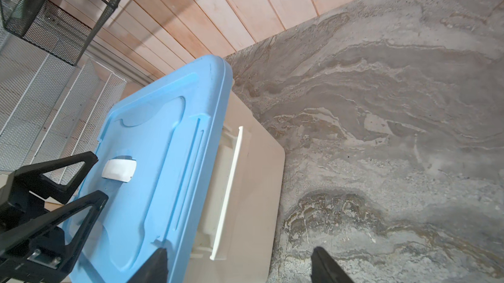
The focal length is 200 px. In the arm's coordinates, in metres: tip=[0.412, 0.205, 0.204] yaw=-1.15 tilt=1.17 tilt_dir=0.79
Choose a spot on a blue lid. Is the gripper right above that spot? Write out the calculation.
Blue lid: at (162, 128)
Where the gripper would land: (350, 268)
Error right in the picture ≈ -0.104 m
Error up in the picture ≈ 0.120 m
Picture right, in the arm's axes = (cos(yaw), sin(yaw)) = (cos(-1.15), sin(-1.15)) = (0.408, -0.913)
Picture up, in the arm's axes = (-sin(yaw), cos(yaw)) = (0.913, 0.408)
Move = error right × picture right + error up × picture up = -0.104 × (0.408, -0.913) + 0.120 × (0.913, 0.408) = (0.067, 0.144) m
Target = tip + move = (0.412, 0.205) + (0.067, 0.144) = (0.479, 0.349) m
Distance to move = √(0.067² + 0.144²) = 0.159 m
Lined up (within 0.02 m)? 0.159 ≥ 0.02, so no
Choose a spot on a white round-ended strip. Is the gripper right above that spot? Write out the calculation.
White round-ended strip: at (119, 168)
Where the gripper would land: (350, 268)
Error right in the picture ≈ -0.184 m
Error up in the picture ≈ 0.099 m
Picture right, in the arm's axes = (cos(yaw), sin(yaw)) = (cos(-1.15), sin(-1.15)) = (0.408, -0.913)
Picture up, in the arm's axes = (-sin(yaw), cos(yaw)) = (0.913, 0.408)
Move = error right × picture right + error up × picture up = -0.184 × (0.408, -0.913) + 0.099 × (0.913, 0.408) = (0.015, 0.208) m
Target = tip + move = (0.412, 0.205) + (0.015, 0.208) = (0.427, 0.413) m
Distance to move = √(0.015² + 0.208²) = 0.209 m
Lined up (within 0.02 m)? 0.209 ≥ 0.02, so no
